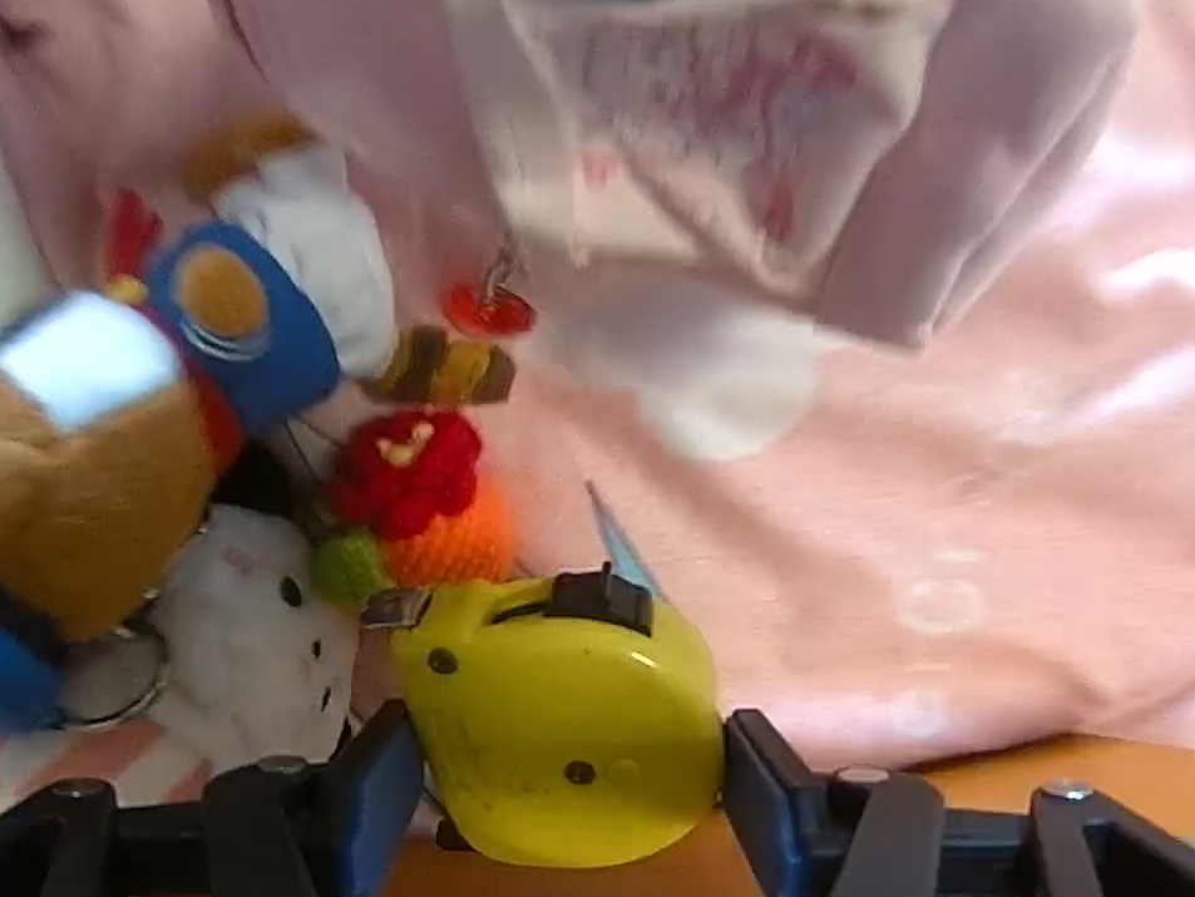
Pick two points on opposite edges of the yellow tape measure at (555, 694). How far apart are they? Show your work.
Real size ≈ 4.6 cm
Endpoints: (543, 577), (575, 869)
Size in pixels = √((575 − 543)² + (869 − 577)²) = 294 px
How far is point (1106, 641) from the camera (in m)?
0.27
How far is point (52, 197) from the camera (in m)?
0.16
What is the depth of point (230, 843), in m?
0.08
